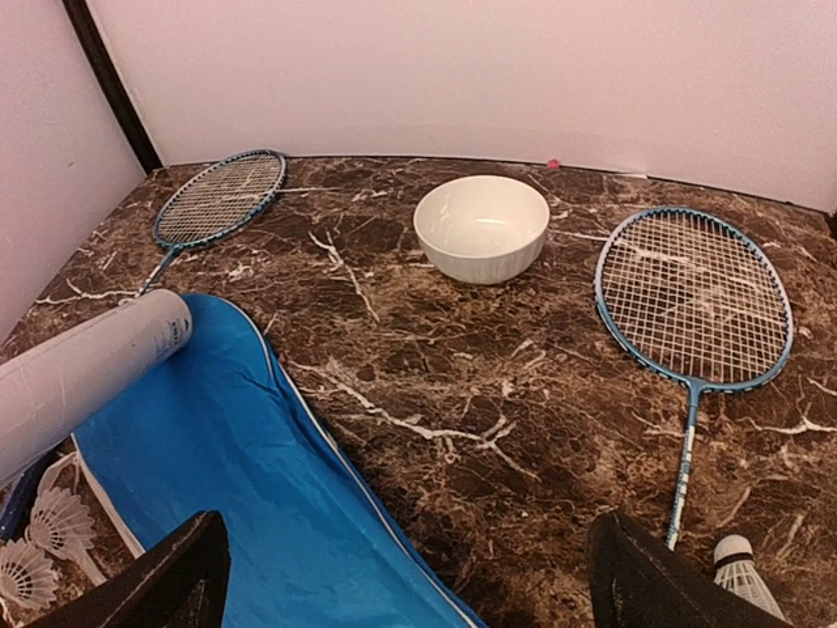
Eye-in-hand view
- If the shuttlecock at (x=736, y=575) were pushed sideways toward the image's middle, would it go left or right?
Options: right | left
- left
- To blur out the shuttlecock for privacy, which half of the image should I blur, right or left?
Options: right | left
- right
